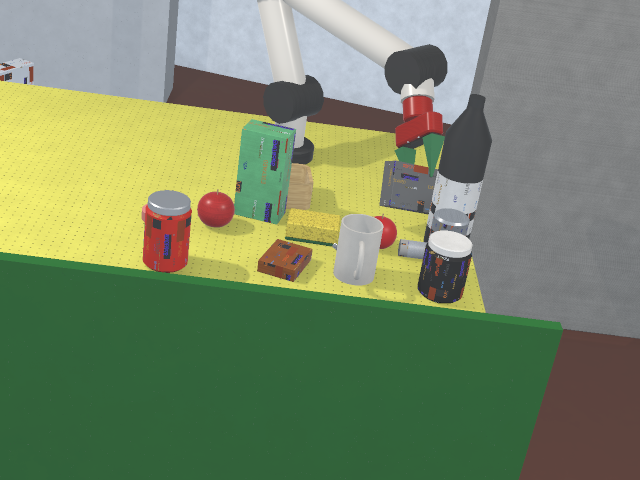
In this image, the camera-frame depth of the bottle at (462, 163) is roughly six feet.
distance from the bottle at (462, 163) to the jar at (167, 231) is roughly two feet
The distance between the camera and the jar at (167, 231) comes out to six feet.
